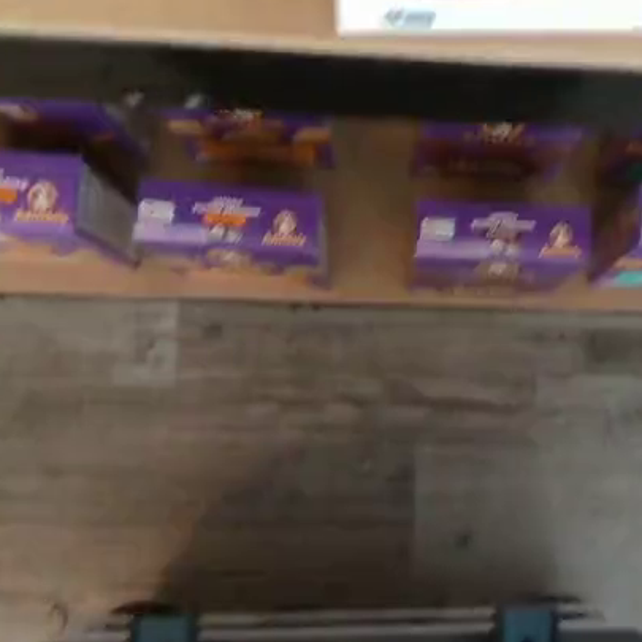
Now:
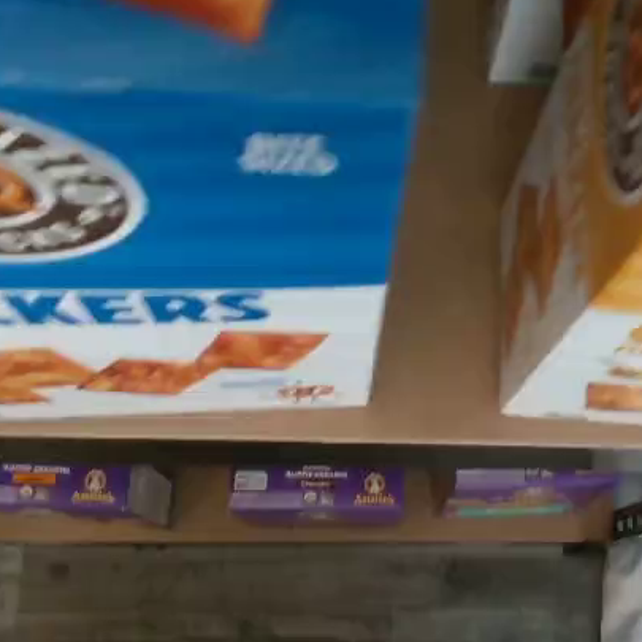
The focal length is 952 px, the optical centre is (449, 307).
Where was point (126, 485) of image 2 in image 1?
[314, 227]
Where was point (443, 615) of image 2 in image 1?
[584, 382]
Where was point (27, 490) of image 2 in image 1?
[218, 231]
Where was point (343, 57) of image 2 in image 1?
out of view
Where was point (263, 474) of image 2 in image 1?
[452, 222]
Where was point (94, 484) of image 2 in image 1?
[283, 227]
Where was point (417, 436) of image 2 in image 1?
out of view
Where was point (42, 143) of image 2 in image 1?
out of view
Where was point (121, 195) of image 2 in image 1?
out of view
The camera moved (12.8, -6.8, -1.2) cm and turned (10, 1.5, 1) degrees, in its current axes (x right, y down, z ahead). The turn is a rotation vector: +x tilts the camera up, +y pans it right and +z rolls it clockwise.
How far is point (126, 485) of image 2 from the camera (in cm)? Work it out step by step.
Same point in image 1: (314, 227)
Lens distortion: small
With the camera's turn undone = (314, 227) rotated by (-10, -1.5, -1) degrees = (288, 396)
Parallax in x = 288 − 126 = 162 px
Pixels from centre = 288 − 449 = -161 px
Depth = (focal length × move right − pixels from centre × move ahead) / parallax = (952 × 12.8 − (-161) × (-1.2)) / 162 = (12185.6 − 193.2) / 162 = 11992.4 / 162 = 74.0 cm
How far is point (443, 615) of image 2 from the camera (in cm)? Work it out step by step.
Same point in image 1: (584, 382)
Lens distortion: small
With the camera's turn undone = (584, 382) rotated by (-10, -1.5, -1) degrees = (565, 550)
Parallax in x = 565 − 443 = 122 px
Pixels from centre = 565 − 449 = 116 px
Depth = (focal length × move right − pixels from centre × move ahead) / parallax = (952 × 12.8 − 116 × (-1.2)) / 122 = (12185.6 − (-139.2)) / 122 = 12324.8 / 122 = 101.0 cm
